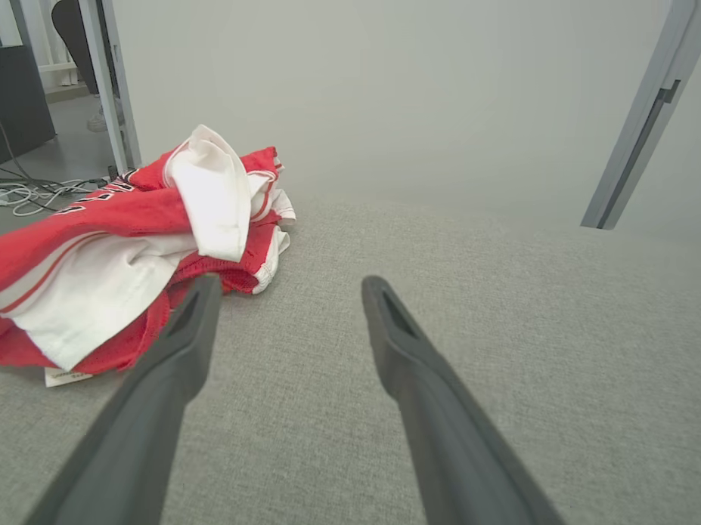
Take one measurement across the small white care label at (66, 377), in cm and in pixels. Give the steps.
Real span: about 2.6 cm
Edges: (44, 377), (89, 377)
Span in pixels = 89 - 44 = 45 px
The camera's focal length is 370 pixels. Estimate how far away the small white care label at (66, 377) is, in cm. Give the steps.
Distance = focal length * real span / span in pixels = 370 * 2.6 / 45 = 21.4 cm
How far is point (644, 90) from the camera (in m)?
0.56
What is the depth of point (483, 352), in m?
0.24
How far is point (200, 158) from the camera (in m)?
0.28
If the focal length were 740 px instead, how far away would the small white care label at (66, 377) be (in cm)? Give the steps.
Distance = focal length * real span / span in pixels = 740 * 2.6 / 45 = 42.8 cm
